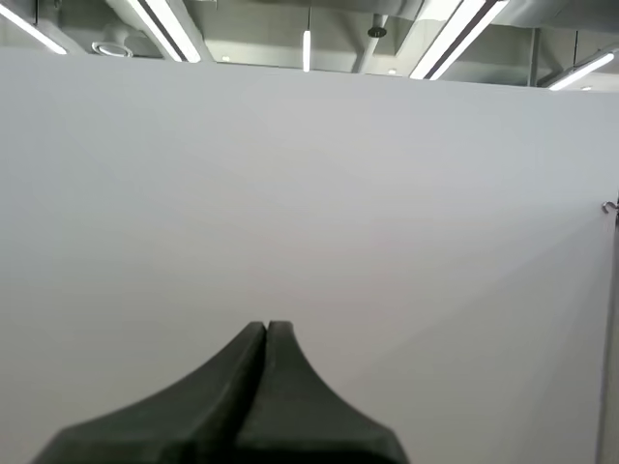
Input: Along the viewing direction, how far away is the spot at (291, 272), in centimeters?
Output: 49 centimeters.
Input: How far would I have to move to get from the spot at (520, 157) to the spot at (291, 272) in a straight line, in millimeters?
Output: 335 millimeters.
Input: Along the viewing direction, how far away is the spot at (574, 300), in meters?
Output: 0.50 meters.
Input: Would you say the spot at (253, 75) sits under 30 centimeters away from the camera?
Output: No.
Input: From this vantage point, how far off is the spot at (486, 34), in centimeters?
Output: 312 centimeters.
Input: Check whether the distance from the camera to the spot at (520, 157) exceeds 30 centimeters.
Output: Yes.
